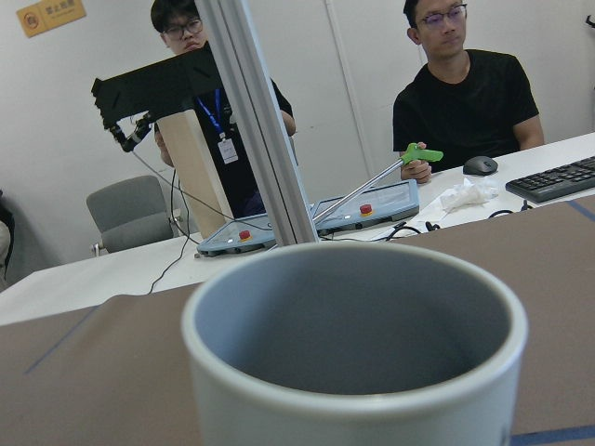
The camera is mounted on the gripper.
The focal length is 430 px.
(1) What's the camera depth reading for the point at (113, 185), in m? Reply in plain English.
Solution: It's roughly 2.54 m from the lens.
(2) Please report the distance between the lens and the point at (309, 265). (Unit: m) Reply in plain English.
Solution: I'd estimate 0.15 m.
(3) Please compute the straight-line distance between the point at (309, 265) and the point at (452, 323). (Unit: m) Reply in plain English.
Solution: Estimated: 0.05 m.
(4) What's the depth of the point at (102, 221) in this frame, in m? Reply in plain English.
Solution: Somewhere near 2.54 m.
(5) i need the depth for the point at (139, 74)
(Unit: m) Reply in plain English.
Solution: Around 1.22 m.
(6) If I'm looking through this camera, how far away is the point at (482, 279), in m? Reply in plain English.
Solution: Around 0.13 m.
